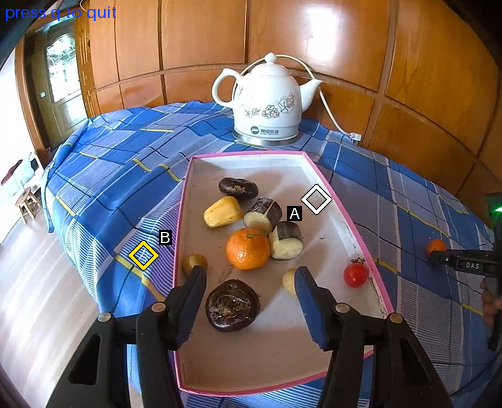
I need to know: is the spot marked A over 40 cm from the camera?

no

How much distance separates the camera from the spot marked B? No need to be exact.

roughly 19 cm

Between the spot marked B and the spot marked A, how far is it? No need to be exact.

roughly 24 cm

